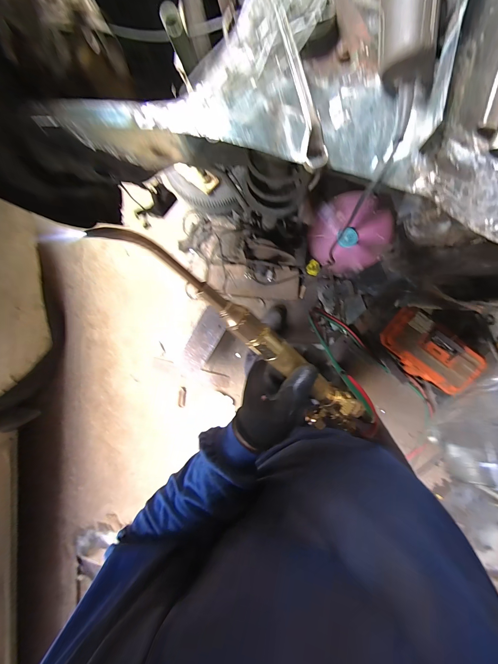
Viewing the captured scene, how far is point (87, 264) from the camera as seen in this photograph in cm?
151.6

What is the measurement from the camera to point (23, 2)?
14.29 inches

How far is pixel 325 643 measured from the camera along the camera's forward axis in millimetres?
181

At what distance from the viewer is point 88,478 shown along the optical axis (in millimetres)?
1496

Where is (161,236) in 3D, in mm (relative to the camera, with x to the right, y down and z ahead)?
(-425, -467, 1295)

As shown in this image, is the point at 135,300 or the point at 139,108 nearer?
the point at 139,108

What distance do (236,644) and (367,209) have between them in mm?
1243

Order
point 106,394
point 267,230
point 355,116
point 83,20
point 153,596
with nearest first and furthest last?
point 153,596, point 355,116, point 83,20, point 267,230, point 106,394

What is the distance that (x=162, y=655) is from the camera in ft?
0.596

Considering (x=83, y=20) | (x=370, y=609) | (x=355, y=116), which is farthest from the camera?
(x=83, y=20)

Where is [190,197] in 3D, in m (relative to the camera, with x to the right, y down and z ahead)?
(-0.280, -0.644, 1.275)

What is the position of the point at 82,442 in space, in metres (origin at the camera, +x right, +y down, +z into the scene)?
(-0.942, 0.627, 1.500)

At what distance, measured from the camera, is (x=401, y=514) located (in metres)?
0.278

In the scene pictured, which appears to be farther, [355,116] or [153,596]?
[355,116]

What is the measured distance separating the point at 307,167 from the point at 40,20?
1.461 ft

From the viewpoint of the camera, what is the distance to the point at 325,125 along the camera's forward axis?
0.312 metres

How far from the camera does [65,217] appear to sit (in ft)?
1.957

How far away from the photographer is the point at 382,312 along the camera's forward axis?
4.171 ft

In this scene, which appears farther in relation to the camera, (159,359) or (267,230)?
(159,359)

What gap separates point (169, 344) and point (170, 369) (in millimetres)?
142

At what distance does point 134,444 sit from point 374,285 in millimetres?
1542

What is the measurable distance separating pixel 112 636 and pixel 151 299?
142.9 centimetres

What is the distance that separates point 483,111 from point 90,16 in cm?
57.8
